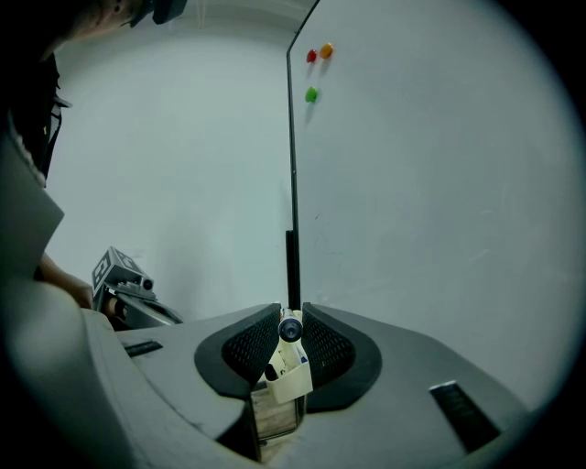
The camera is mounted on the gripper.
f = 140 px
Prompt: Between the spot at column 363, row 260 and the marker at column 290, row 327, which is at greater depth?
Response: The spot at column 363, row 260

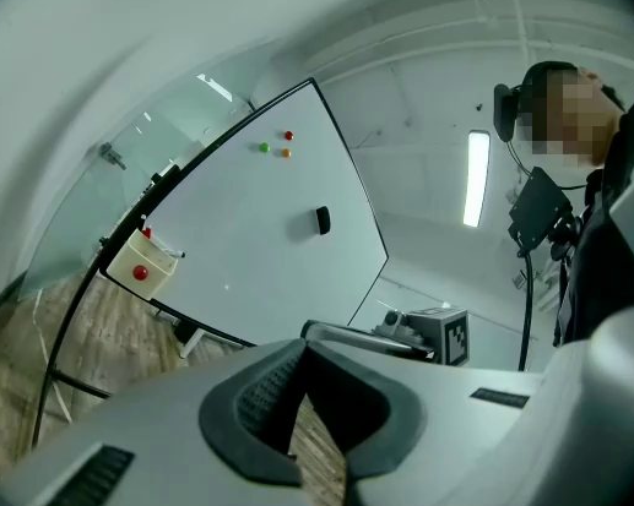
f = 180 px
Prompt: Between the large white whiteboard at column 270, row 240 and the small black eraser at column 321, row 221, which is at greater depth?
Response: The small black eraser

